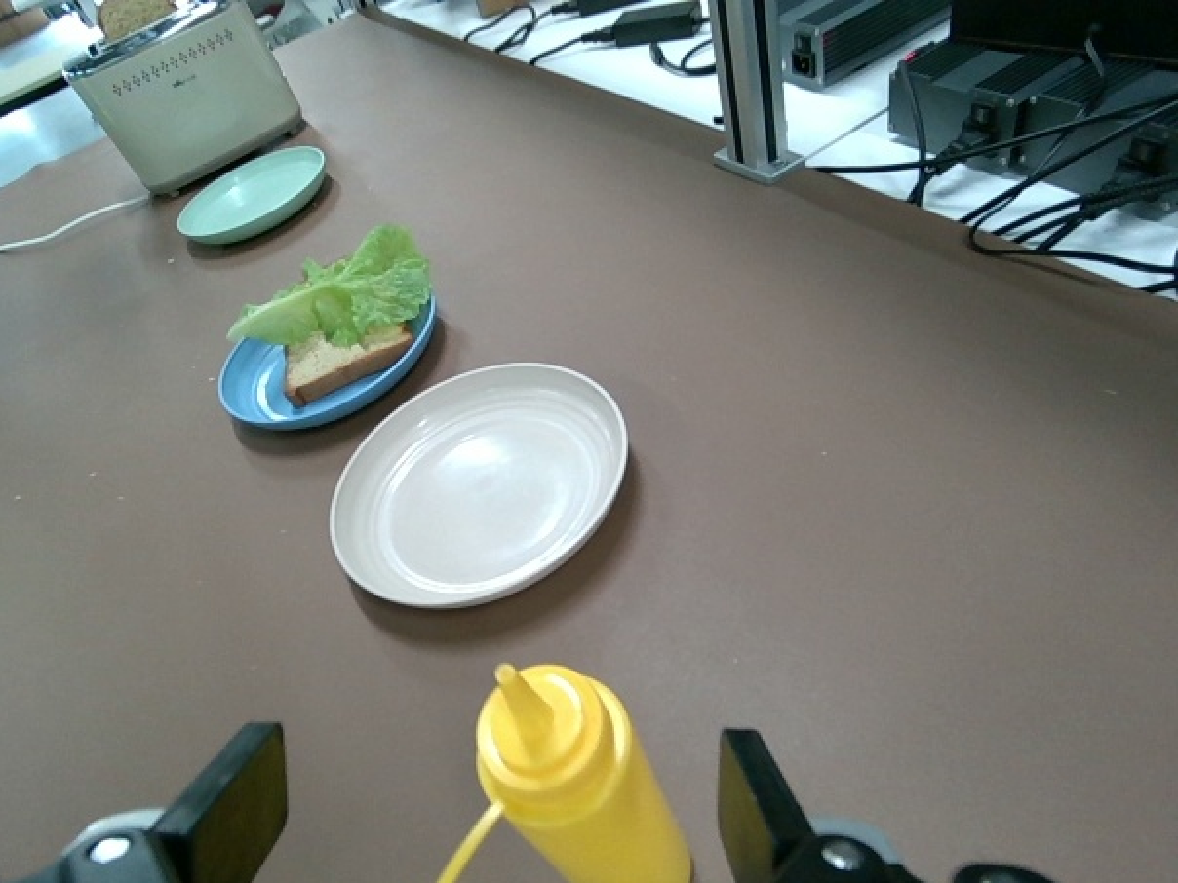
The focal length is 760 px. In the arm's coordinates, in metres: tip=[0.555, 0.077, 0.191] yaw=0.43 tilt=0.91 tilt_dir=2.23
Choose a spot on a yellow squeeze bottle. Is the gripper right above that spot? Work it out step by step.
Yellow squeeze bottle: pixel (560, 759)
Spot straight below the gripper: (587, 837)
Offset right in the image ≈ -0.001 m
Offset up in the image ≈ 0.015 m
Image right, in the arm's axes = (cos(yaw), sin(yaw)) = (cos(0.43), sin(0.43)) = (0.909, 0.417)
Image up, in the arm's axes = (-sin(yaw), cos(yaw)) = (-0.417, 0.909)
Move = offset right · image right + offset up · image up = -0.001 · (0.909, 0.417) + 0.015 · (-0.417, 0.909) = (-0.007, 0.013) m
Goal = tip + move = (0.555, 0.077) + (-0.007, 0.013) = (0.548, 0.090) m
Distance to move = √((-0.007)² + 0.013²) = 0.015 m
Lined up (within 0.02 m)? 0.015 < 0.02, so yes
